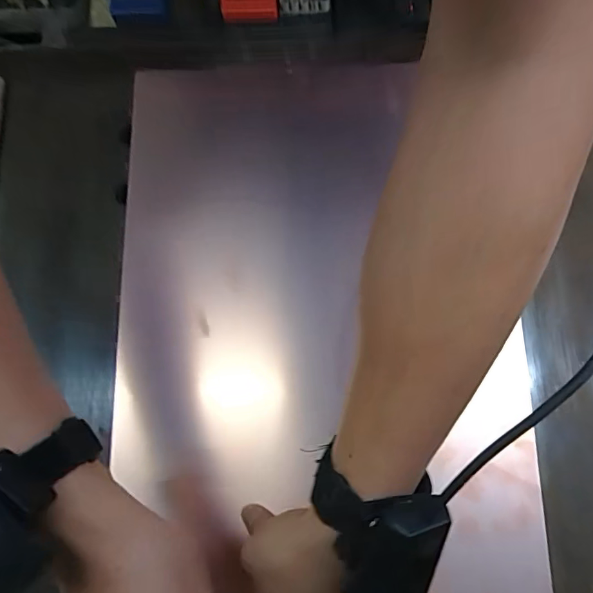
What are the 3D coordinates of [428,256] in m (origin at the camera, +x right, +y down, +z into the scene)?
(0.055, -0.016, 0.188)

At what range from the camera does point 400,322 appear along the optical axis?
20.3 centimetres

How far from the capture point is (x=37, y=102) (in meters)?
0.522

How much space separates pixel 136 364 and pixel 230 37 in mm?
350

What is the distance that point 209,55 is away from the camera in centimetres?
52.1

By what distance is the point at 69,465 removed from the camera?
0.844 feet

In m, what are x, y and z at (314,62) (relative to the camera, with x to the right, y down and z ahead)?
(0.023, -0.233, 0.497)

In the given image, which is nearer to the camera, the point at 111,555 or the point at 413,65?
the point at 111,555

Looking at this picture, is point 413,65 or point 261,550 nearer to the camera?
point 261,550

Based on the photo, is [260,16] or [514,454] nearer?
[514,454]

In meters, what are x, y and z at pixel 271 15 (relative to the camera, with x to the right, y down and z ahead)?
(-0.020, -0.282, 0.509)

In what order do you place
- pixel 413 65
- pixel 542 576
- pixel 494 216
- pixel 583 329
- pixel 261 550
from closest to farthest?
pixel 494 216
pixel 261 550
pixel 542 576
pixel 583 329
pixel 413 65

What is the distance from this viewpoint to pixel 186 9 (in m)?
0.560

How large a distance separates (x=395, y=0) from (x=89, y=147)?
1.118 ft

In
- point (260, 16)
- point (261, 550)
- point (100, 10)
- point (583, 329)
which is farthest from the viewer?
point (100, 10)

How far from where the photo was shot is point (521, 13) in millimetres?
160

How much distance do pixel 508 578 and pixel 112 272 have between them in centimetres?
41.9

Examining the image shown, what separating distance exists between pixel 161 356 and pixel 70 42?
1.111 feet

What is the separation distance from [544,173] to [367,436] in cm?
14.1

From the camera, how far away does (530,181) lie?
0.169 metres

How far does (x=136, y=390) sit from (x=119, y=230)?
16.8 centimetres

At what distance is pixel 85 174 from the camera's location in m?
0.483

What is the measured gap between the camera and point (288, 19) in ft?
1.664
